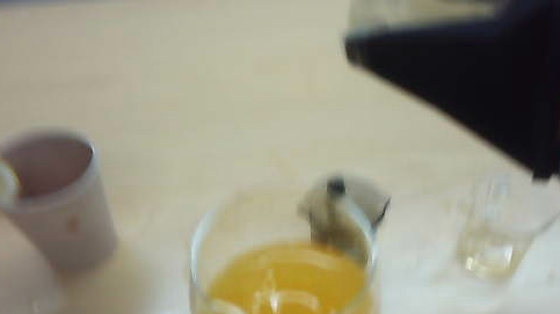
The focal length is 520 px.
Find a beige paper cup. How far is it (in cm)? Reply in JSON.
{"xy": [59, 209], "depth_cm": 34.3}
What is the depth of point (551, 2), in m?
0.140
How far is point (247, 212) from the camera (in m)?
0.448
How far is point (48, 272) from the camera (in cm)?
40.8
